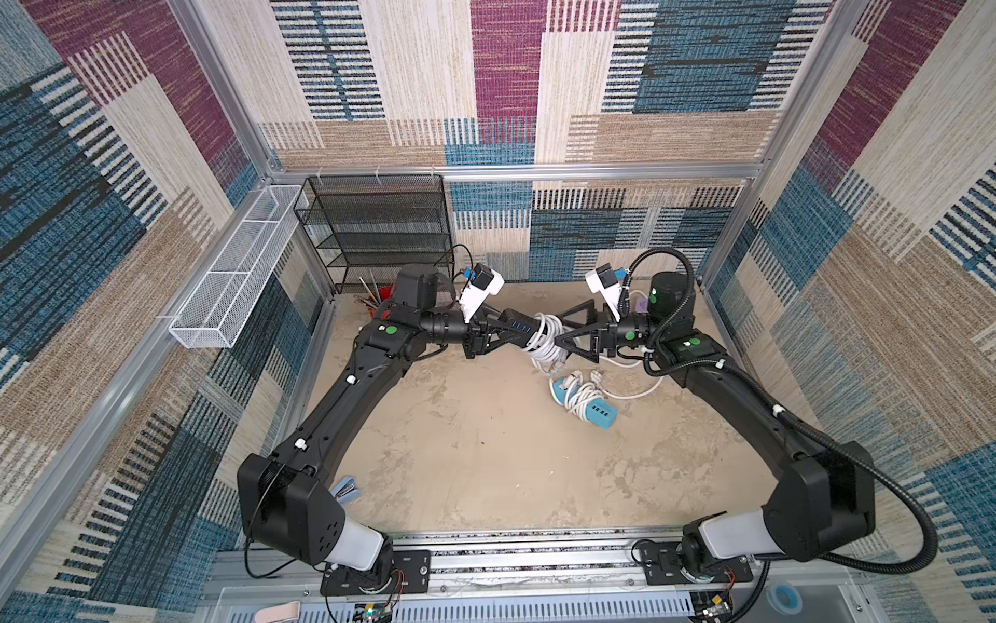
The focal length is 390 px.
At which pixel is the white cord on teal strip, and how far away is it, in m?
(572, 392), 0.915 m
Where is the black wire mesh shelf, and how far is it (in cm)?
(355, 224), 110.2 cm
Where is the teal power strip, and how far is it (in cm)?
(600, 413), 88.9 cm
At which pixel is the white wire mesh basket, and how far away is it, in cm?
(218, 311), 72.0 cm
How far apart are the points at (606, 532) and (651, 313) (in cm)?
48.8
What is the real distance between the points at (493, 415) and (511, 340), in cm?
32.6
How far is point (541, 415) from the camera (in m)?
0.946
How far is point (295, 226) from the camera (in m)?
0.892
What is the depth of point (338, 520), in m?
0.466
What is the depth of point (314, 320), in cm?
120.7
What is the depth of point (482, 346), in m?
0.645
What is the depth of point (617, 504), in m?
0.830
